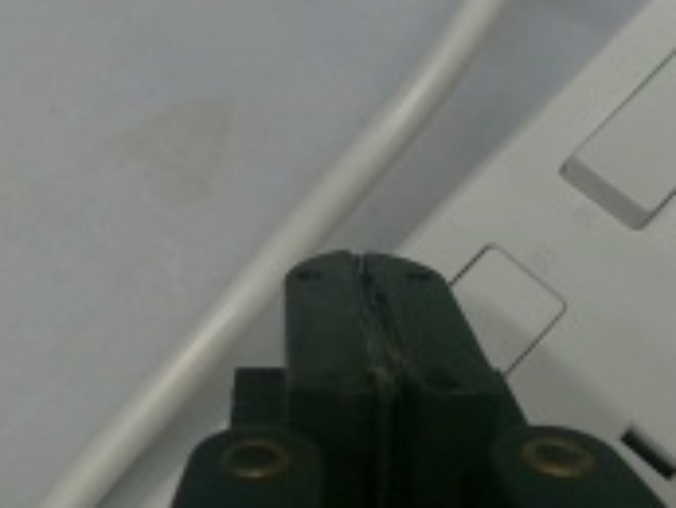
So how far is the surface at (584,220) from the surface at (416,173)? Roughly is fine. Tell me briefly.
Estimated: 4 centimetres.
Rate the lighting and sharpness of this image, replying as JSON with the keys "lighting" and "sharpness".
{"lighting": "dim", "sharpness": "soft"}
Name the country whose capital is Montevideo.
Uruguay
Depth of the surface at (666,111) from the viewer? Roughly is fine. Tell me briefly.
It's roughly 13 centimetres from the lens.
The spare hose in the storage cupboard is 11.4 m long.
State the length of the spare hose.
The spare hose is 11.4 m long.
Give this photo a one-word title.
Gripper
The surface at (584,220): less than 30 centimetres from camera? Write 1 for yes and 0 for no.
1
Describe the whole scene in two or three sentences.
A dark gripper with two brass-coloured rings at its base reaches in from the bottom of the view. A thick whitish cable runs diagonally across a pale grey surface behind it. To the right is part of an off-white device with raised and outlined panels and a small dark slot.
